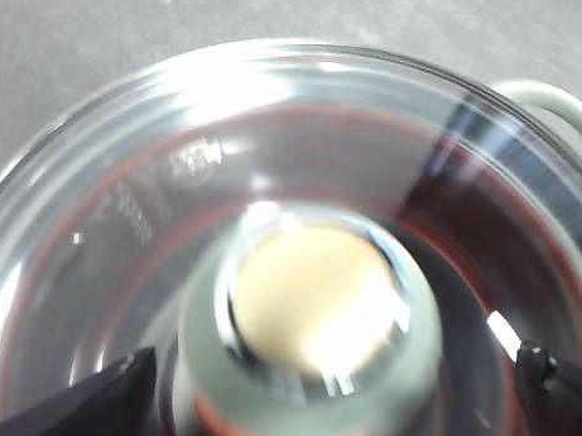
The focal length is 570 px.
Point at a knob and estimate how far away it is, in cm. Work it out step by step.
Pixel: (311, 321)
Endpoints: (254, 250), (377, 353)
Span in the image = sqrt((377 - 254)**2 + (353 - 250)**2) = 160 px
Actual span ~ 3.9 cm
Depth = focal length * actual span / span in the image = 570 * 3.9 / 160 = 13.9 cm
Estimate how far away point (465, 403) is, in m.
0.256
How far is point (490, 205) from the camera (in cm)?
24.0
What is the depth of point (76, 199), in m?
0.209
